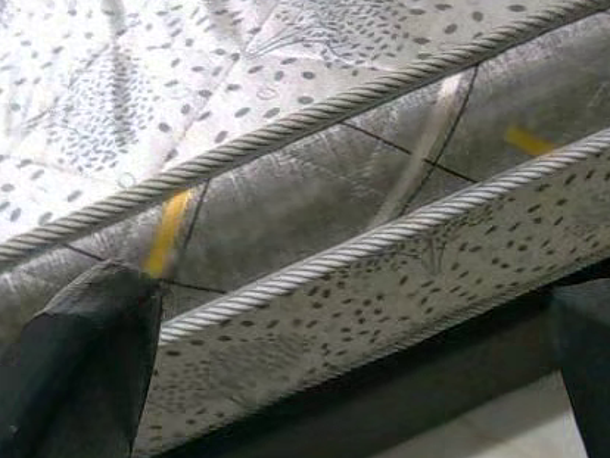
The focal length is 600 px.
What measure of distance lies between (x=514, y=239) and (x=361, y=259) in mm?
109

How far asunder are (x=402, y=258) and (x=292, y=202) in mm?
81

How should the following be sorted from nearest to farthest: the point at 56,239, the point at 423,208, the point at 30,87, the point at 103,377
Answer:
the point at 103,377
the point at 56,239
the point at 423,208
the point at 30,87

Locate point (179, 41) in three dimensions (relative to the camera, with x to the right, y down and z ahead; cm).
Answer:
(-7.5, -11.1, 36.5)

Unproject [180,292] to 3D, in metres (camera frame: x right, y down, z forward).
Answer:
(-0.064, 0.033, 0.308)

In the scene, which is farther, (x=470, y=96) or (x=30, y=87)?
(x=30, y=87)

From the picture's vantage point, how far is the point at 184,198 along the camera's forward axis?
29.4 cm

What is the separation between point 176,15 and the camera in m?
0.383

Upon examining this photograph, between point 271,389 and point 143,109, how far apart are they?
0.671ft

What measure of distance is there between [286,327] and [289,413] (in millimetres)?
117

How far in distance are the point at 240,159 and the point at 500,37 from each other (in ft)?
0.477

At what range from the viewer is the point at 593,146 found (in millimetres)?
330

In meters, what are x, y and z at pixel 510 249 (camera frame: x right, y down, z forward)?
(0.131, 0.013, 0.381)

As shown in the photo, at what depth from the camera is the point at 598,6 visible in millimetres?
311

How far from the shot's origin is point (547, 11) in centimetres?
31.1

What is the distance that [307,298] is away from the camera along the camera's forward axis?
0.340 meters

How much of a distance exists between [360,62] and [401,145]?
0.051 meters

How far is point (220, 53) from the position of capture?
1.145 feet

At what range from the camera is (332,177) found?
0.304 m

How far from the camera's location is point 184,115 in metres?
0.324

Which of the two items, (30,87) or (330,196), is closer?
(330,196)

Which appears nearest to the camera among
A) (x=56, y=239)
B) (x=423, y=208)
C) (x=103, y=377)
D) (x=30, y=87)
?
(x=103, y=377)

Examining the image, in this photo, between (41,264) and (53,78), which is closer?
(41,264)
